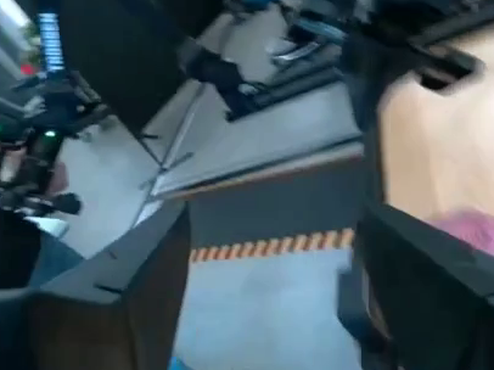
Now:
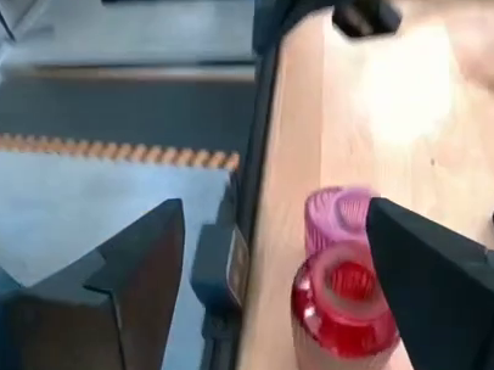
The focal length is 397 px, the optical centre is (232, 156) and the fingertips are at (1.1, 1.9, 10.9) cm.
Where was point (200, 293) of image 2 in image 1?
[352, 331]
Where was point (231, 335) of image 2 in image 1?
[389, 367]
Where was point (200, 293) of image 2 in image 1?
[352, 331]
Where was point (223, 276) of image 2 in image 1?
[363, 310]
